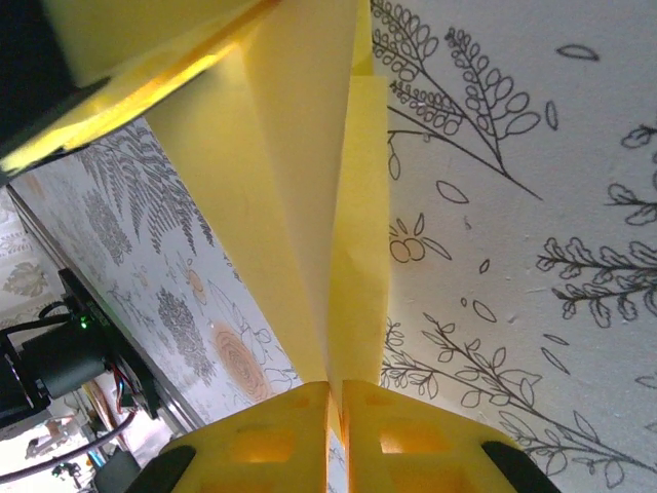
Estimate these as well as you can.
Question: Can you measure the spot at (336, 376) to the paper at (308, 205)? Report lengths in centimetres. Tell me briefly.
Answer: ~4.3 centimeters

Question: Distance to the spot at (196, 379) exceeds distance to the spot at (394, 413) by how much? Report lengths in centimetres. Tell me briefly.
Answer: Roughly 17.0 centimeters.

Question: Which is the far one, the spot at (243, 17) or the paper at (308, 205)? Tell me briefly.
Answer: Looks like the paper at (308, 205).

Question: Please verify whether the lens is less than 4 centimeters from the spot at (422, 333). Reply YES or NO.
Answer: NO.

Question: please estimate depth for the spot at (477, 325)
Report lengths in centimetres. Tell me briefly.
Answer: Looks like 7.8 centimeters.

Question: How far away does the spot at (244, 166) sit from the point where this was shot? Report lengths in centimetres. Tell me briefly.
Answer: It's about 10.7 centimeters away.

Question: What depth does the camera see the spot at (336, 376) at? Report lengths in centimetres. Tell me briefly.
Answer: The spot at (336, 376) sits about 10.0 centimeters away.

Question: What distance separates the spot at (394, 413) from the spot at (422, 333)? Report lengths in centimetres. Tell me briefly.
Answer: About 2.2 centimeters.

